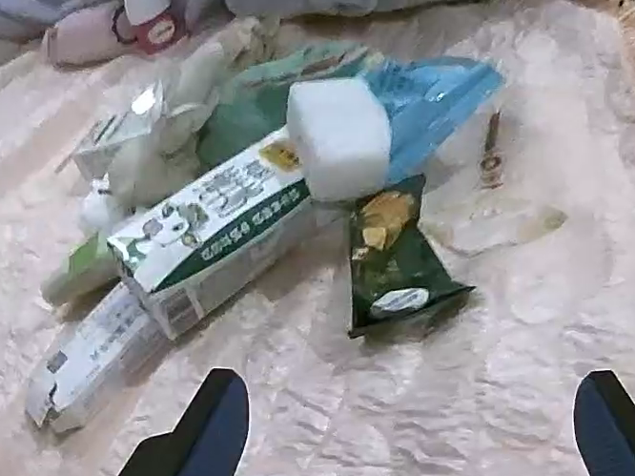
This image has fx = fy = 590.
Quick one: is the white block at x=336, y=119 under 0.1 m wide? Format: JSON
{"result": true}
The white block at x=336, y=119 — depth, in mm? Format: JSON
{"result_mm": 267}
